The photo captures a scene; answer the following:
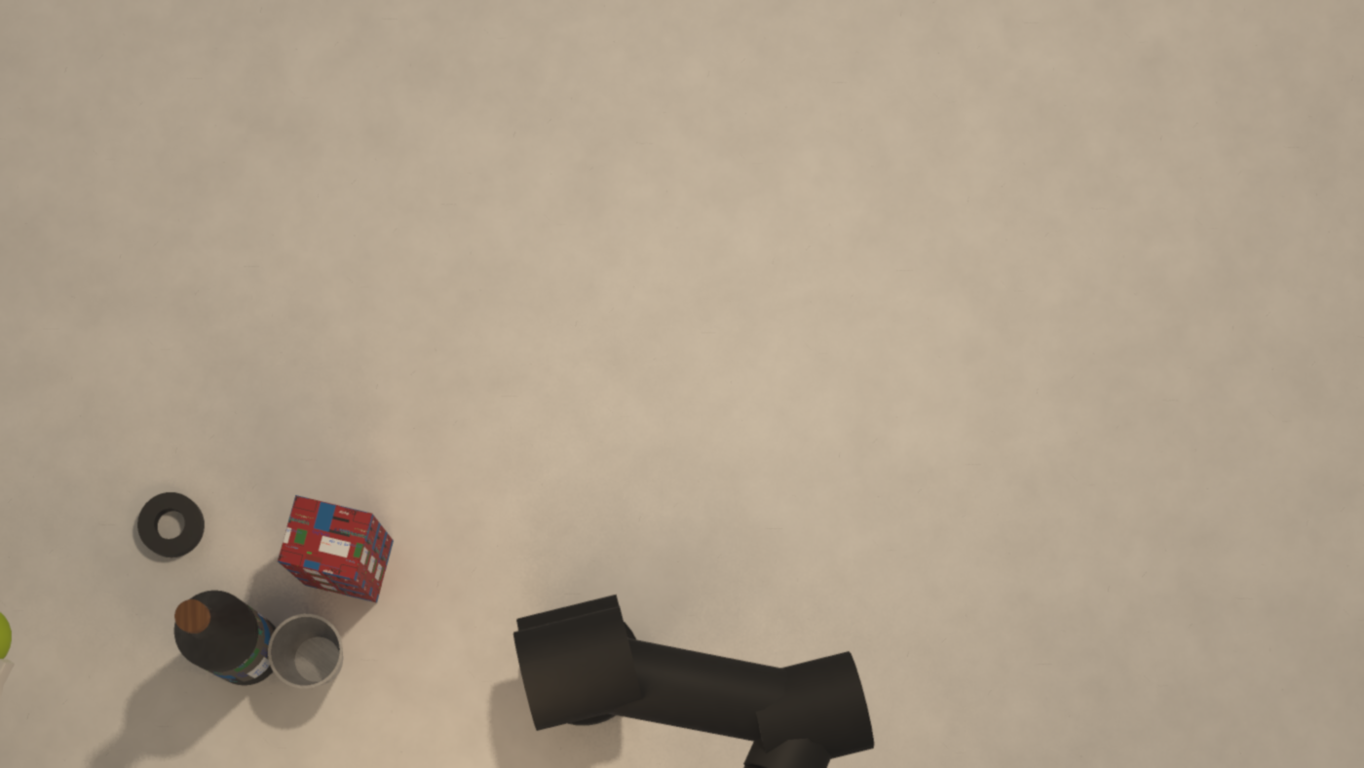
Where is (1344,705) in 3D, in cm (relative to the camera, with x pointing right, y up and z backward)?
(68.3, -33.1, -264.9)

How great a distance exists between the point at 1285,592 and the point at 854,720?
57.7 cm

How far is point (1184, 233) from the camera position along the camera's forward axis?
9.027 ft

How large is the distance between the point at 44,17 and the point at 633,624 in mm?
927

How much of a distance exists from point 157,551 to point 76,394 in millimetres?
197

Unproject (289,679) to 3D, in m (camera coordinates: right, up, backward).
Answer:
(-0.395, -0.298, -2.583)

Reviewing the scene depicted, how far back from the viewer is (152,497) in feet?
8.841

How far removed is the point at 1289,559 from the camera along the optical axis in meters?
2.680

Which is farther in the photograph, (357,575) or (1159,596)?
(1159,596)

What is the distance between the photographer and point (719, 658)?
93.22 inches

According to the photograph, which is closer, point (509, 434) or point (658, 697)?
point (658, 697)

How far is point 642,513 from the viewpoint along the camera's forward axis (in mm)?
2691

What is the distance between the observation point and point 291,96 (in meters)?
2.784

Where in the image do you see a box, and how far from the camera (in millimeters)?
(335, 549), 2494 millimeters

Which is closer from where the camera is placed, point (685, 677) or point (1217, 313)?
point (685, 677)

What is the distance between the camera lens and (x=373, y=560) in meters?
2.580

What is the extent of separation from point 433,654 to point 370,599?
3.39 inches

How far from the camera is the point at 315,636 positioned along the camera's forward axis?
104.71 inches
